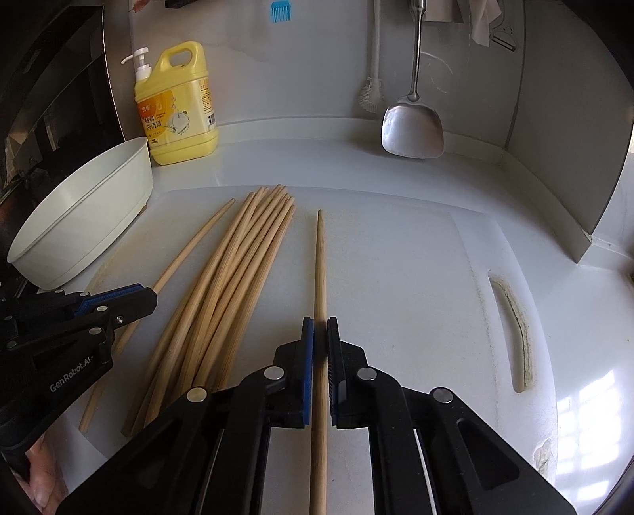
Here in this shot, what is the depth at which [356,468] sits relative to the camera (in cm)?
8.3

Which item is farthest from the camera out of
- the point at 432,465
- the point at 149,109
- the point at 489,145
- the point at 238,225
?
the point at 489,145

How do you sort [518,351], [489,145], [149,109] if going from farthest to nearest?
[489,145]
[149,109]
[518,351]

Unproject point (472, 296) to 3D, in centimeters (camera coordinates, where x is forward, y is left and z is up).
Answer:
(14.5, -10.6, -1.8)

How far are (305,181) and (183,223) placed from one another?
140 millimetres

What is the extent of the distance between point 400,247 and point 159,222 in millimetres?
232

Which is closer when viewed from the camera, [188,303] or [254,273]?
[188,303]

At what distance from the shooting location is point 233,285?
144 millimetres

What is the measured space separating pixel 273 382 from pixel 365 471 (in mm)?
67

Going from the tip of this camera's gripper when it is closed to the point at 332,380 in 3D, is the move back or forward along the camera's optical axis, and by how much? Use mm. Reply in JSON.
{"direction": "back", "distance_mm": 52}

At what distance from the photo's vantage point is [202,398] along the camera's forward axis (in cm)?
6.2

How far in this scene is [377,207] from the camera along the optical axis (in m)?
0.21

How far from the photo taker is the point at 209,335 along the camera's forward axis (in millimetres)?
121

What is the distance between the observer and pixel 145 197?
0.25m

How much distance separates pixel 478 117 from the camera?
303 millimetres

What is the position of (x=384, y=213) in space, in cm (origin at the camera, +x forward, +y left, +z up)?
(20.4, -5.7, 5.0)

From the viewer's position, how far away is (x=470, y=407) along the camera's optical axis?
0.10 metres

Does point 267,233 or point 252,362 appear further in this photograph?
point 267,233

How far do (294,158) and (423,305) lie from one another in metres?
0.27

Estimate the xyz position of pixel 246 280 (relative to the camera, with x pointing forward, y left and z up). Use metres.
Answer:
(0.147, 0.045, -0.006)

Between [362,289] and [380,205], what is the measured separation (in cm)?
10.0

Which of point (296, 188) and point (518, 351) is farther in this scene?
point (296, 188)

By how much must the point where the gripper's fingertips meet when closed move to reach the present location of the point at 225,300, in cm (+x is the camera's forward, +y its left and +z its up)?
(0.7, 5.6, 1.9)

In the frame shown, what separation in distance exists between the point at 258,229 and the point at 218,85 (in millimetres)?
355

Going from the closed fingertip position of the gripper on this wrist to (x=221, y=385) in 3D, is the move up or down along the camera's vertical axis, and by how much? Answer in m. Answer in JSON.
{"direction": "down", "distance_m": 0.020}

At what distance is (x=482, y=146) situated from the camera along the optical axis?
0.33 m

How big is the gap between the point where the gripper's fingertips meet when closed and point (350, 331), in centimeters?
1.7
